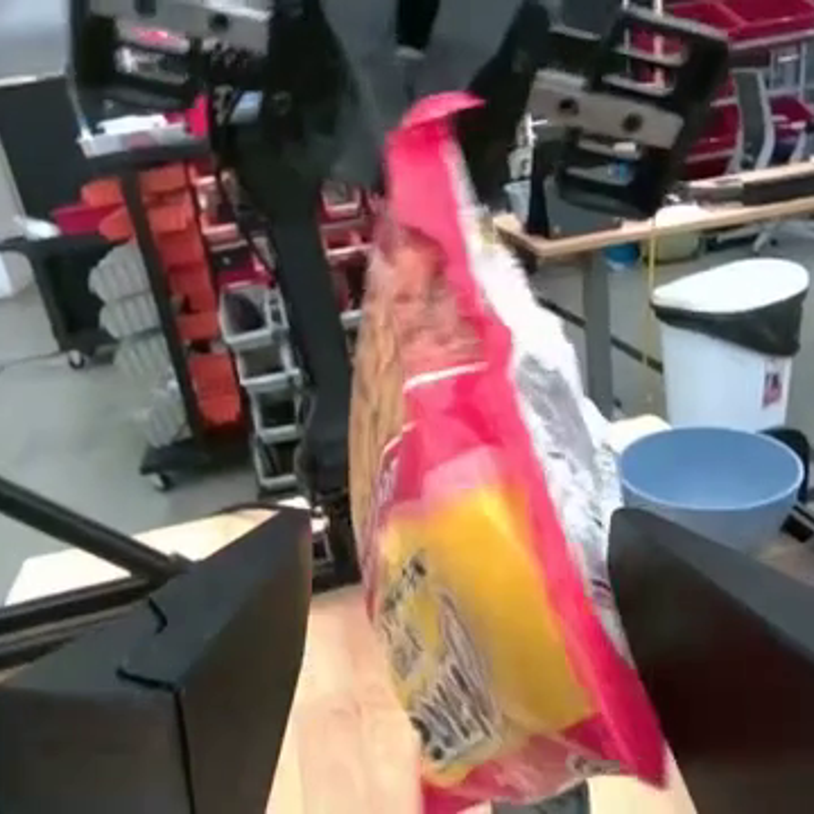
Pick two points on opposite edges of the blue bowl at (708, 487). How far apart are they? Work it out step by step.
Actual size ≈ 14.7 cm
Edges: (628, 443), (792, 508)
Apparent size = √((792 − 628)² + (508 − 443)²) = 176 px
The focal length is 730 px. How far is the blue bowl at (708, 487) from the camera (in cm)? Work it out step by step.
Distance = focal length × actual size ÷ apparent size = 730 × 14.7 ÷ 176 = 61.0 cm
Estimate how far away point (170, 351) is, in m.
2.558
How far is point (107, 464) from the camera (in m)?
2.911
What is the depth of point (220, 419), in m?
2.671
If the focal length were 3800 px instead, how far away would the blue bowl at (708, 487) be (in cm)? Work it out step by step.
Distance = focal length × actual size ÷ apparent size = 3800 × 14.7 ÷ 176 = 317.4 cm
